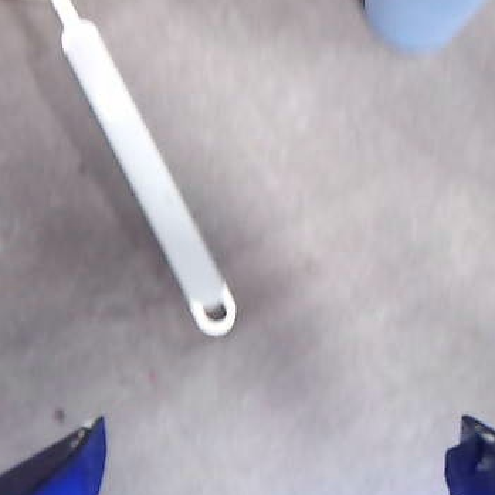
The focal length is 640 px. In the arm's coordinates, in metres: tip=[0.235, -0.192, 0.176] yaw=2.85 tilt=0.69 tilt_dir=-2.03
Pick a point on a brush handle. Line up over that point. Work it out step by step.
Brush handle: at (145, 175)
Going straight down, the gripper lands at: (232, 486)
Offset right in the picture ≈ -0.047 m
Offset up in the picture ≈ 0.148 m
Picture right, in the arm's axes = (cos(yaw), sin(yaw)) = (cos(2.85), sin(2.85)) = (-0.958, 0.287)
Picture up, in the arm's axes = (-sin(yaw), cos(yaw)) = (-0.287, -0.958)
Move = offset right × picture right + offset up × picture up = -0.047 × (-0.958, 0.287) + 0.148 × (-0.287, -0.958) = (0.003, -0.155) m
Goal = tip + move = (0.235, -0.192) + (0.003, -0.155) = (0.238, -0.347) m
Length of the move = √(0.003² + (-0.155)²) = 0.155 m
Lined up before the move (within 0.02 m)? 0.155 ≥ 0.02, so no
